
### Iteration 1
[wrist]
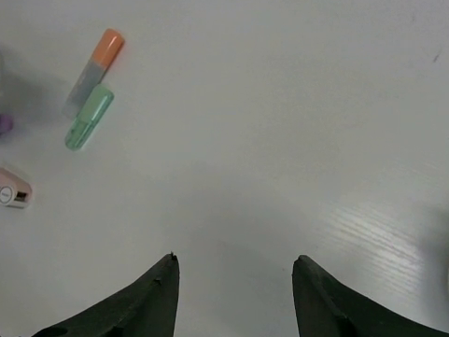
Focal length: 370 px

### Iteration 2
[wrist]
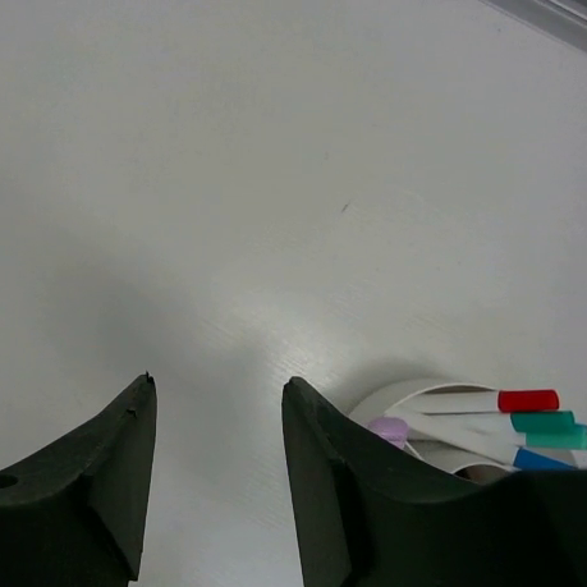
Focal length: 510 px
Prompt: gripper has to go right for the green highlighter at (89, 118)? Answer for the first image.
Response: no

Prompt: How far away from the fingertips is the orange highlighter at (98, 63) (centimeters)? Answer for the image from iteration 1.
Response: 38.5

